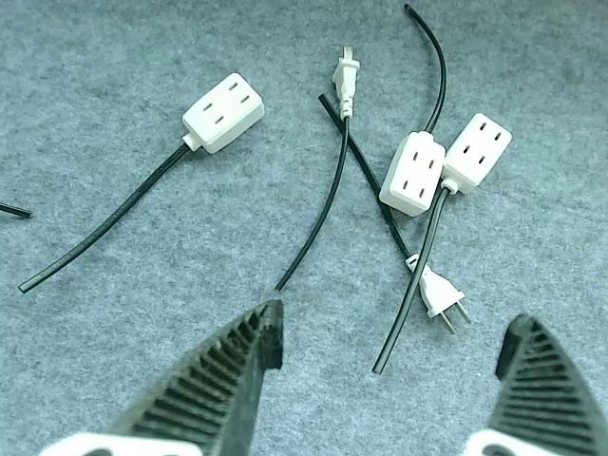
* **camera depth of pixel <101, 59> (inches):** 11.6
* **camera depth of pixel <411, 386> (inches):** 10.3
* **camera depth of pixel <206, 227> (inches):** 10.8
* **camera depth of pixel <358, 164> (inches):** 11.5
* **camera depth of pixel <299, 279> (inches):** 10.6
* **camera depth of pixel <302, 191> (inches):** 11.2
